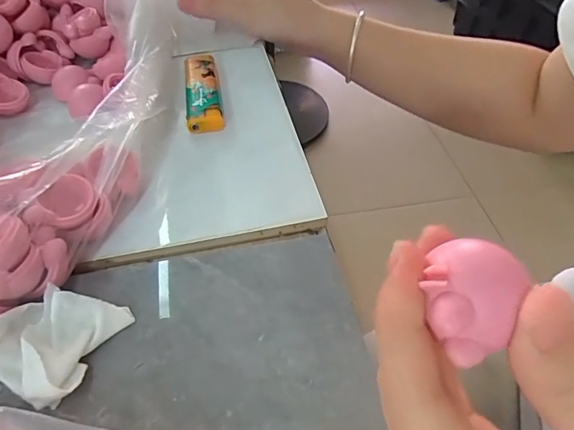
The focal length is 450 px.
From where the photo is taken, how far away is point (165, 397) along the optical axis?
0.602ft

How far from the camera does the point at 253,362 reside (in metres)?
0.193

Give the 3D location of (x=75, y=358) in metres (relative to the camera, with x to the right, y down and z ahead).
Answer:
(-0.090, 0.061, 0.186)

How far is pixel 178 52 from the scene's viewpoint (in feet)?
1.141

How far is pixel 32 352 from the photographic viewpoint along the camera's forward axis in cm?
17.7

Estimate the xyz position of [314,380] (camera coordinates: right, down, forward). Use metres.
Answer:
(0.011, 0.069, 0.189)

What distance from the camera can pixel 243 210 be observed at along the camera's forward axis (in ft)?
0.815

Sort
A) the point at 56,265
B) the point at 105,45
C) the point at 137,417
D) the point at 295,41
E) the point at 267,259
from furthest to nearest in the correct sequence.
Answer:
1. the point at 295,41
2. the point at 105,45
3. the point at 267,259
4. the point at 56,265
5. the point at 137,417

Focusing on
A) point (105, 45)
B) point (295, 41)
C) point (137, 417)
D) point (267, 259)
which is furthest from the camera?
point (295, 41)

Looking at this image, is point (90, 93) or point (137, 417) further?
point (90, 93)

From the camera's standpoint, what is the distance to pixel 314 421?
0.180m

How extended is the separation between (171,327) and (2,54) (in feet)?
0.826

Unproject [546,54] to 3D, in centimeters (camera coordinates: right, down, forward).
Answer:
(21.1, -13.2, 37.3)

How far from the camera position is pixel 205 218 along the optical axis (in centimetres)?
24.3

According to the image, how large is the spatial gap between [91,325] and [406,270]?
14.6cm

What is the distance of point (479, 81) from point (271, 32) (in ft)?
0.585

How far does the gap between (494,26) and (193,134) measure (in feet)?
4.768

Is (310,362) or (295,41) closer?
(310,362)

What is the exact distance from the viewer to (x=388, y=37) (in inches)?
14.54

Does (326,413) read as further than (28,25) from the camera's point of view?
No

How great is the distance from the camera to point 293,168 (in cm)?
26.7

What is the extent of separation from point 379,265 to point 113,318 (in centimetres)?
103.5

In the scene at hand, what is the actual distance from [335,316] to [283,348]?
0.028m
